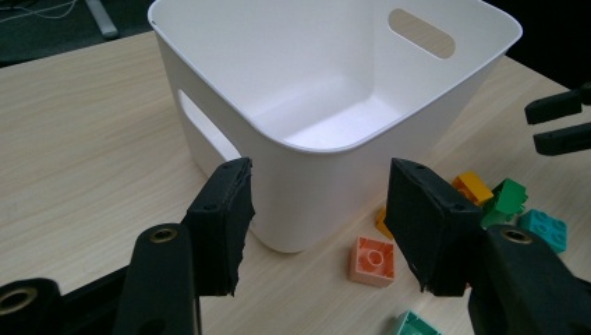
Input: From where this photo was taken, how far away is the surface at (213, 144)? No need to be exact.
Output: 0.22 meters
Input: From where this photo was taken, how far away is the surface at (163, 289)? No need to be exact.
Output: 0.05 meters
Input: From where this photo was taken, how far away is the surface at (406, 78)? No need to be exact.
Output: 0.35 meters
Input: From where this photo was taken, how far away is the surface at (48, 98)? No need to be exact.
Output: 0.34 meters
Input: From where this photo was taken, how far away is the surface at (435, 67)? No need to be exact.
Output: 0.32 meters
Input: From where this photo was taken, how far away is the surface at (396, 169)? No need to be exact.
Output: 0.10 meters
